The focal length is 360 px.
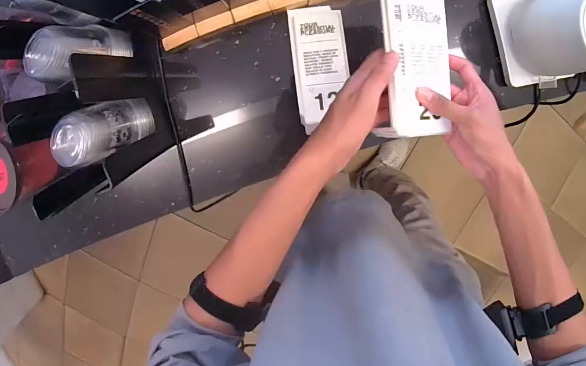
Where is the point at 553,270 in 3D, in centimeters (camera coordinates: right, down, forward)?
(28.0, 9.2, 30.4)

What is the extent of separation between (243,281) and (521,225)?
0.297 meters

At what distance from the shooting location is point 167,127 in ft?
1.603

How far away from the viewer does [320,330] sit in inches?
11.10

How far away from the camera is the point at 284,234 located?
0.356m

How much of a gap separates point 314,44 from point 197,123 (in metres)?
0.232

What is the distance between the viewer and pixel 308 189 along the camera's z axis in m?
0.347

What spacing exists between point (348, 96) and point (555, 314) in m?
0.323

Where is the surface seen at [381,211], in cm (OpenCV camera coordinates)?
(12.3, 3.9, 48.9)

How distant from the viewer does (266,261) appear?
0.355 meters

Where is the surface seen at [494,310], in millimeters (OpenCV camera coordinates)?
(226, 144, 341)

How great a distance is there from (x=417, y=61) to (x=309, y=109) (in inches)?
6.06

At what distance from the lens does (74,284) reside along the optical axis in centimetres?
161.1

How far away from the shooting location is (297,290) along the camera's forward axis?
353 mm

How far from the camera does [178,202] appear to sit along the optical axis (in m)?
0.547

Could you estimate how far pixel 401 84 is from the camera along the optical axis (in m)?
0.347
